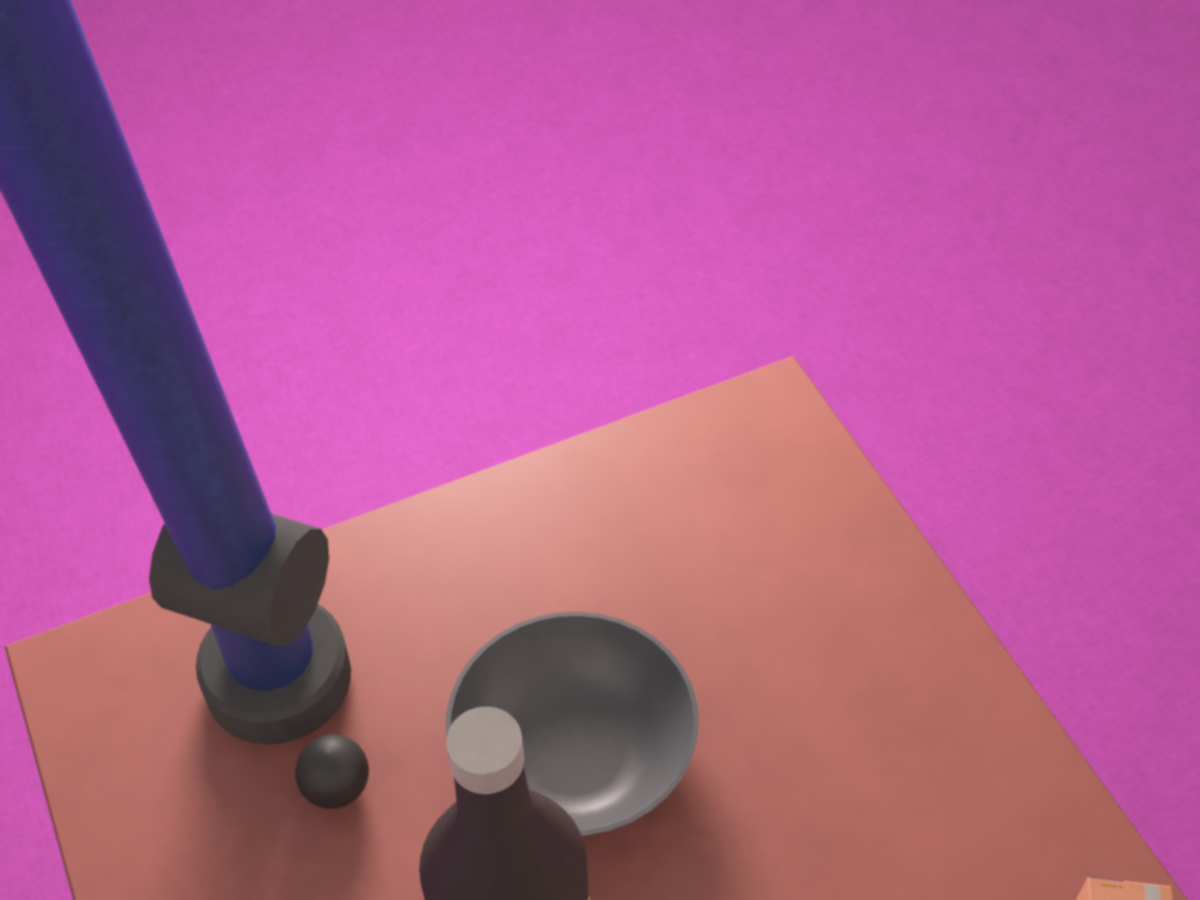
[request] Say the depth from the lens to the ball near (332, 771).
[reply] 0.934 meters
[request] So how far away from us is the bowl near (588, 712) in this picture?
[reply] 0.996 meters
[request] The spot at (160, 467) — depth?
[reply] 0.791 meters
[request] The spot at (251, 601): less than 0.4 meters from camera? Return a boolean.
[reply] false
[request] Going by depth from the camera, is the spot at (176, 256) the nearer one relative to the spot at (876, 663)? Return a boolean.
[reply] false
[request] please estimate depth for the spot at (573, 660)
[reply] 1.005 meters
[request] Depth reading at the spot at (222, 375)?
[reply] 2.174 meters
